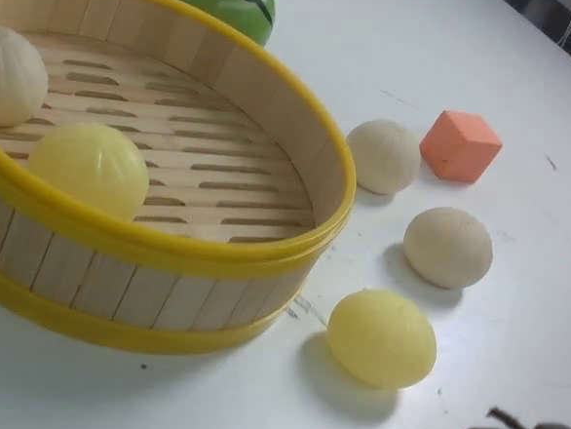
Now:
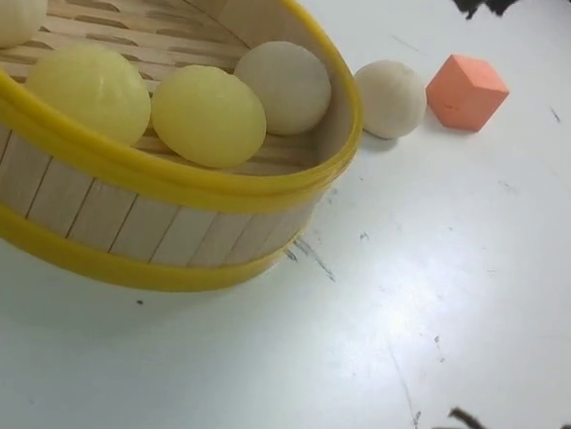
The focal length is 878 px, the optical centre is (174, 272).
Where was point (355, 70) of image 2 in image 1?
[347, 133]
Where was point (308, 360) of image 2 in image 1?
[311, 418]
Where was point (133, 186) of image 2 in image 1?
[133, 257]
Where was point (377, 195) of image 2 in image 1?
[376, 250]
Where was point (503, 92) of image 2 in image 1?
[496, 144]
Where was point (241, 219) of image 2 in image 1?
[239, 284]
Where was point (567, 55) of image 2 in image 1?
[561, 102]
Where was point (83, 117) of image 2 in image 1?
[83, 191]
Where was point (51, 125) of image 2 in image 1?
[51, 201]
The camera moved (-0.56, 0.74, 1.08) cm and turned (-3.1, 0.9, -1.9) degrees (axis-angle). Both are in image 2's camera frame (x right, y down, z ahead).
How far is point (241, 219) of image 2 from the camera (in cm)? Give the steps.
Match in image 1: (239, 284)
Lens distortion: small
Corrected for the turn = (239, 284) rotated by (3.1, -0.9, 1.9) degrees = (226, 238)
Disparity in y = 238 − 219 = 19 px
Pixels from centre = 238 − 272 = -34 px
Depth = (focal length × move down − pixels from centre × move ahead) / disparity = (878 × 0.74 − (-34) × 1.08) / 19 = (649.72 − (-36.72)) / 19 = 686.44 / 19 = 36.1 cm
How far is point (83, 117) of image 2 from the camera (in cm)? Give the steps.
Match in image 1: (83, 191)
Lens distortion: small
Corrected for the turn = (83, 191) rotated by (3.1, -0.9, 1.9) degrees = (72, 139)
Disparity in y = 139 − 117 = 22 px
Pixels from centre = 139 − 272 = -133 px
Depth = (focal length × move down − pixels from centre × move ahead) / disparity = (878 × 0.74 − (-133) × 1.08) / 22 = (649.72 − (-143.64)) / 22 = 793.36 / 22 = 36.1 cm
